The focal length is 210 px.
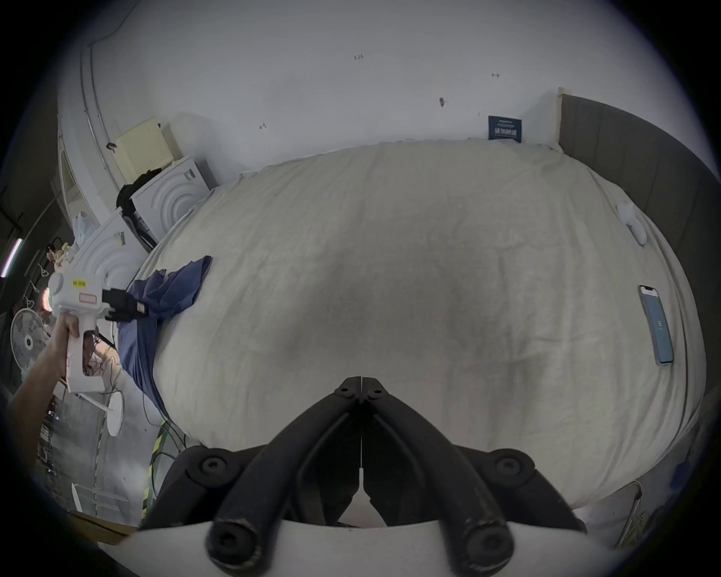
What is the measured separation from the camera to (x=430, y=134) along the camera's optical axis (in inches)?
32.02

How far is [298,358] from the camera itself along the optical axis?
0.761ft

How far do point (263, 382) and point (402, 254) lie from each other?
24.7 centimetres

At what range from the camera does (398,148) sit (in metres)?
0.684

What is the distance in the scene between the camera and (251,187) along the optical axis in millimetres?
775

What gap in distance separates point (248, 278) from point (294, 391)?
0.230 meters

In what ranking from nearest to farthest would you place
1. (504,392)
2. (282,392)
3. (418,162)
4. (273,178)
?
(504,392) → (282,392) → (418,162) → (273,178)

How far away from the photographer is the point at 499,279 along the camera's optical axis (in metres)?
0.234

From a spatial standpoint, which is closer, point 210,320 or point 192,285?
point 210,320

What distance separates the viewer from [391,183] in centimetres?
45.5

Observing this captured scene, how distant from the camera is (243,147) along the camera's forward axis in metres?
1.039

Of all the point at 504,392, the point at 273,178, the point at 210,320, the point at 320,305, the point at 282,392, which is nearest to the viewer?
the point at 504,392

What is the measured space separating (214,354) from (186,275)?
0.257 m

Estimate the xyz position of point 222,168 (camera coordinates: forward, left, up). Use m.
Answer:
(1.182, 1.006, 0.873)

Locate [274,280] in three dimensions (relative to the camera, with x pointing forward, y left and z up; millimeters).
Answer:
(326, 138, 13)

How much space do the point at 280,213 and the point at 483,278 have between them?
18.30 inches

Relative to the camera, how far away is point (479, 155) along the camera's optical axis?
1.698ft

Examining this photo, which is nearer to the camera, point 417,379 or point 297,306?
point 417,379

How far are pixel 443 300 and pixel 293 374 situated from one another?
0.191 m

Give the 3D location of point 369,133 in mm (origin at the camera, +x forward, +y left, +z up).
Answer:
(880, -44, 770)

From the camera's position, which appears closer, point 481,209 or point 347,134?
point 481,209

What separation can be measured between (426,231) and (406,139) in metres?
0.842

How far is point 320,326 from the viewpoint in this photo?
9.97 inches
